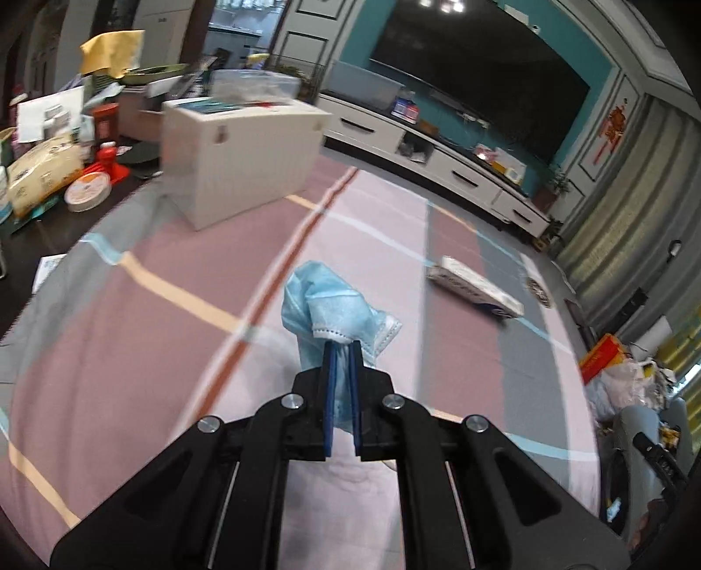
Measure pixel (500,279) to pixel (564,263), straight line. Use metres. 2.561 metres
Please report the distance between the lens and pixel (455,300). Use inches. 12.1 inches
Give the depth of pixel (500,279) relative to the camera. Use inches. 15.7 inches
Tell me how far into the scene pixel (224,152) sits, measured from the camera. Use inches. 8.2 inches
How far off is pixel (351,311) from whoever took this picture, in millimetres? 110 millimetres
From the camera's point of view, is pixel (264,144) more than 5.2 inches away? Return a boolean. true
